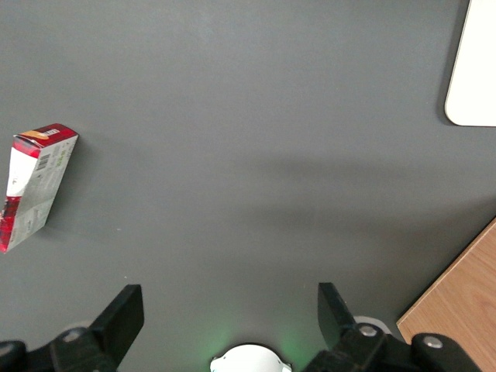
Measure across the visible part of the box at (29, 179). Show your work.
Real size ≈ 22.5 cm
Edges: (2, 252), (50, 125)
Size in the image = √((50 − 2)² + (252 − 125)²) = 136 px
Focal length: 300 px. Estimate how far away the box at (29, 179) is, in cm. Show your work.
Depth = focal length × real size ÷ size in the image = 300 × 22.5 ÷ 136 = 49.6 cm
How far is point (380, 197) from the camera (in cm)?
54.5
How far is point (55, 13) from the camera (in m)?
0.463
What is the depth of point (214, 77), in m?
0.486
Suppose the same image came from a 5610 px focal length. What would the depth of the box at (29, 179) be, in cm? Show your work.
Depth = focal length × real size ÷ size in the image = 5610 × 22.5 ÷ 136 = 928.1 cm
